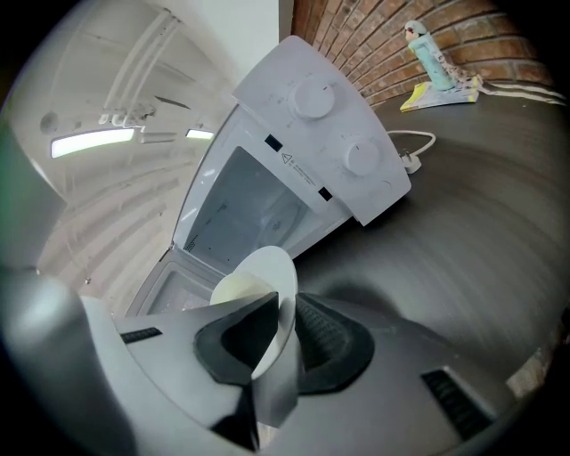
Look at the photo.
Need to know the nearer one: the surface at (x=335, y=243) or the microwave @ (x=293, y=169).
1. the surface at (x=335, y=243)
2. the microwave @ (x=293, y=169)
2
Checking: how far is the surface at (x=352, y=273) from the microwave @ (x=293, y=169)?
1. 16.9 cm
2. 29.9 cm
1
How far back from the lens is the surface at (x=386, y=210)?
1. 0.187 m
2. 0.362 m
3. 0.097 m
1
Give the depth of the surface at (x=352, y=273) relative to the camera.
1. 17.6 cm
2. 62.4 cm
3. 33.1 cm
1
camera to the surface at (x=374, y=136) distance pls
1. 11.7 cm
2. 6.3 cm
1
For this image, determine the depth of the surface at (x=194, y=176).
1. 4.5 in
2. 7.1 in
2
